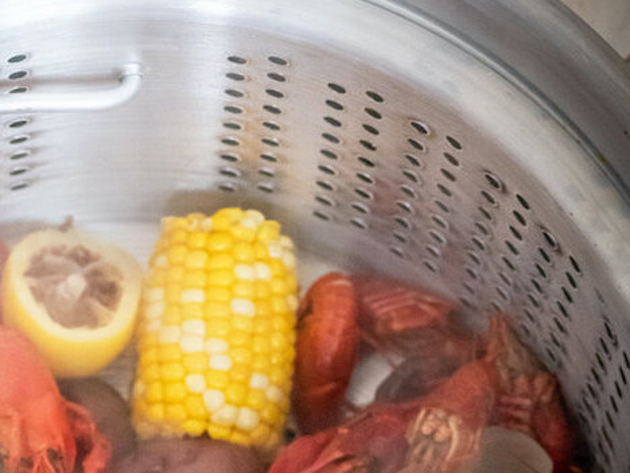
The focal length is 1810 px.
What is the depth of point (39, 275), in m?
0.591
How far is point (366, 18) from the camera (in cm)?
53.1
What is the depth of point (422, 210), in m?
0.573
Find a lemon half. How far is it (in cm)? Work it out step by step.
Pixel: (72, 298)
Endpoints: (28, 233), (113, 359)
Size in the image = sqrt((113 - 28)^2 + (359 - 233)^2) = 152 px
Real size: about 4.9 cm
Distance = focal length * real size / size in the image = 1810 * 4.9 / 152 = 58.3 cm
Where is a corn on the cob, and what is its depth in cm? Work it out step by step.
Pixel: (218, 329)
Endpoints: (207, 434), (229, 208)
Size in the image = sqrt((229 - 207)^2 + (434 - 208)^2) = 227 px
Real size: about 7.3 cm
Distance = focal length * real size / size in the image = 1810 * 7.3 / 227 = 58.2 cm
